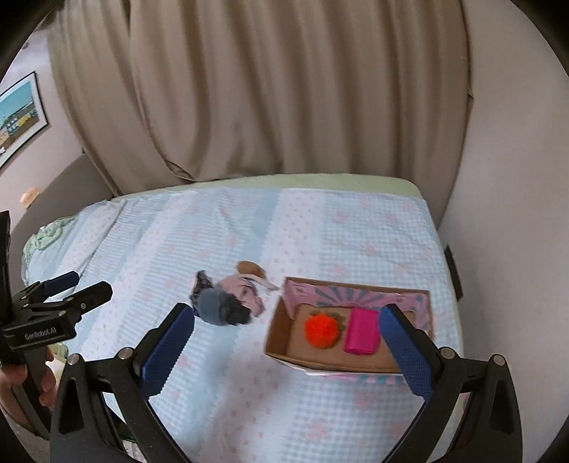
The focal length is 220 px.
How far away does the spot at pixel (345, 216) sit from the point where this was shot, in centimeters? 69 cm
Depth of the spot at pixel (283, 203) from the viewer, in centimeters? 78 cm
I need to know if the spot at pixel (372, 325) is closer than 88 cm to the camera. yep
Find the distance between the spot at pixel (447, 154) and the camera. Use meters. 0.61 m
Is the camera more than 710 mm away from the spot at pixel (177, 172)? yep
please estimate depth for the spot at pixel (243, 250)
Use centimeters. 67 cm
